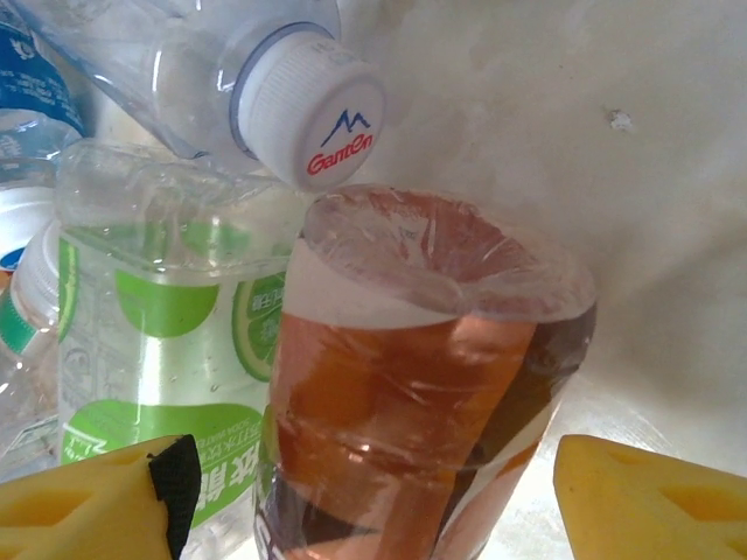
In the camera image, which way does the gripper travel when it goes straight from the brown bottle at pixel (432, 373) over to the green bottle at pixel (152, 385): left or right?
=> left
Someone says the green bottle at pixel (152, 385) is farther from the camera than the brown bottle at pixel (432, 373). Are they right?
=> yes
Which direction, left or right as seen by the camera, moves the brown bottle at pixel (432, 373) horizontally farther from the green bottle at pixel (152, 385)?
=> right
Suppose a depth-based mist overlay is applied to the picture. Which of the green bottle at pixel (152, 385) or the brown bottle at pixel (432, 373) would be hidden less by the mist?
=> the brown bottle
